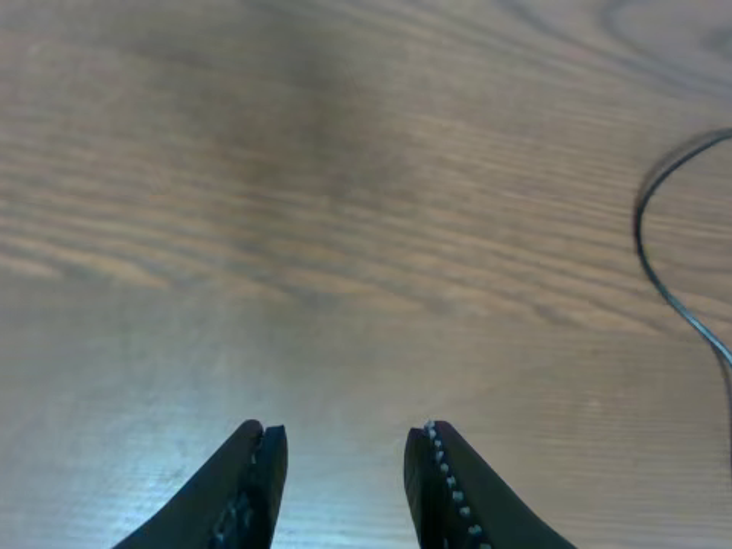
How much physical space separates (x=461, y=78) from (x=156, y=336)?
0.268 meters

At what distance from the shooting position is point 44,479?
0.864 ft

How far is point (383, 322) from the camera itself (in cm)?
31.9

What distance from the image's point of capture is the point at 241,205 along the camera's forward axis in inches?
12.08

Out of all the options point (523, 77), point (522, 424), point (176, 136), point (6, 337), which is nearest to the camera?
point (6, 337)

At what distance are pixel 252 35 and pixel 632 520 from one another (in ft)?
1.367

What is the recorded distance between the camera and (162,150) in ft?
0.982

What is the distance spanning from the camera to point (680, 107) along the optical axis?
0.398 m

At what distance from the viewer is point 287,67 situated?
32.5 cm

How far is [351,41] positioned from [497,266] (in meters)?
0.183

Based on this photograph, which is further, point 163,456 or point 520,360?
point 520,360

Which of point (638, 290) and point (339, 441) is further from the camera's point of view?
point (638, 290)

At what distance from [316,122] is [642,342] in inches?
10.98

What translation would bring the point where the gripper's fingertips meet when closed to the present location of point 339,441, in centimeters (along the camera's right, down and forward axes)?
(-1.2, 6.9, 20.9)

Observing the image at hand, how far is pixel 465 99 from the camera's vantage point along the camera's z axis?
0.353m

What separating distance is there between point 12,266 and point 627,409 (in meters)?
0.406

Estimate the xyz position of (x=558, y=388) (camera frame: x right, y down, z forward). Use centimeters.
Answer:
(13.2, 7.8, 34.3)

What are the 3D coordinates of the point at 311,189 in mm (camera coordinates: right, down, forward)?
(-35, -54, 319)

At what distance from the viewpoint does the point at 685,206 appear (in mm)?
387

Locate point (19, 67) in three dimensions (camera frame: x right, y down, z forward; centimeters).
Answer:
(-20.7, -12.3, 28.5)

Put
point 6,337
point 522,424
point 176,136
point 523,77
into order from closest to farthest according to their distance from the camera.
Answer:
point 6,337
point 176,136
point 522,424
point 523,77

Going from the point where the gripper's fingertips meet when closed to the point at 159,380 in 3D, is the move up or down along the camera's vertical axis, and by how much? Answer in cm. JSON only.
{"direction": "down", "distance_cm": 2.8}

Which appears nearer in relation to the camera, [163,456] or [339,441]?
[163,456]

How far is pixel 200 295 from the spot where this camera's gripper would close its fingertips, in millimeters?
222

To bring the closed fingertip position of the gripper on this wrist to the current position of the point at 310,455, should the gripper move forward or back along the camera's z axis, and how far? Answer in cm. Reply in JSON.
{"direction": "forward", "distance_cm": 20.4}

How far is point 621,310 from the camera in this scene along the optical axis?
36.2cm

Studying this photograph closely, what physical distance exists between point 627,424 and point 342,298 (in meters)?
0.222
